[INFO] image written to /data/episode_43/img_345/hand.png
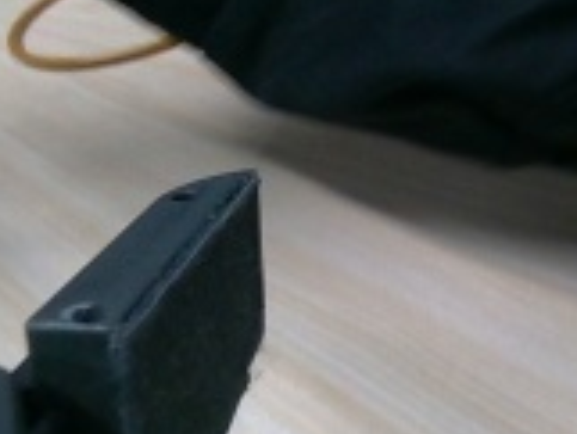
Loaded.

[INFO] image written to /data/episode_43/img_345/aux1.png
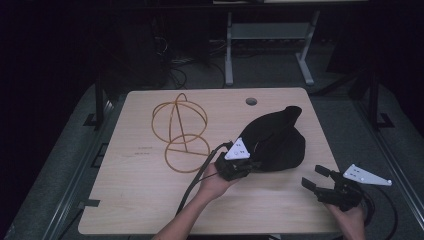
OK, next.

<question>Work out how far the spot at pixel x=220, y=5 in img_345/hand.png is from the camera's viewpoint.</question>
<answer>The spot at pixel x=220, y=5 in img_345/hand.png is at a depth of 20.4 cm.</answer>
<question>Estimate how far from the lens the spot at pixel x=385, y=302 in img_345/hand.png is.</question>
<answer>The estimated depth of the spot at pixel x=385, y=302 in img_345/hand.png from the camera is 21.3 cm.</answer>
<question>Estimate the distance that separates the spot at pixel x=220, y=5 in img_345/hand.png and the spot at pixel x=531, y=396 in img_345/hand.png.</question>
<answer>distance from the spot at pixel x=220, y=5 in img_345/hand.png to the spot at pixel x=531, y=396 in img_345/hand.png is roughly 12.4 cm</answer>
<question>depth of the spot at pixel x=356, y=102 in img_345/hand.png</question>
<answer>The spot at pixel x=356, y=102 in img_345/hand.png lies at roughly 19.2 cm from the camera.</answer>
